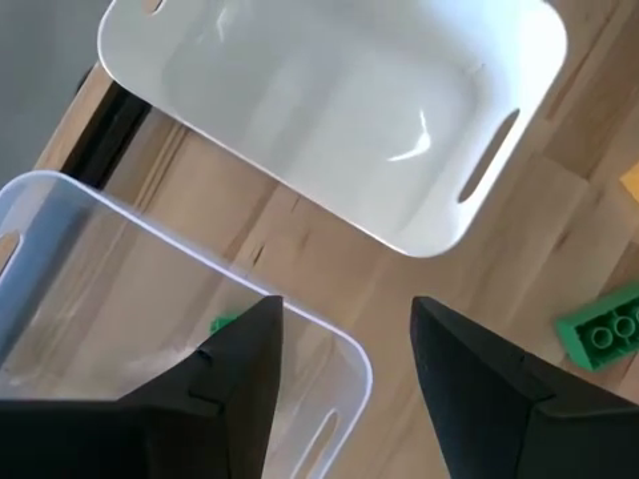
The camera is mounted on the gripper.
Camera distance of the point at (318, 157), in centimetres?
27.9 cm

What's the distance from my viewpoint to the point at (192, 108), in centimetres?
27.3 cm

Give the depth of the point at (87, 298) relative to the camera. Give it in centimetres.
27.2 cm

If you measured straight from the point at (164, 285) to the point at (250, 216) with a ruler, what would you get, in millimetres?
71 mm

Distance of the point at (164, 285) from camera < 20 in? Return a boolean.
true

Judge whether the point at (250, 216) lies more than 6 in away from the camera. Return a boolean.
true

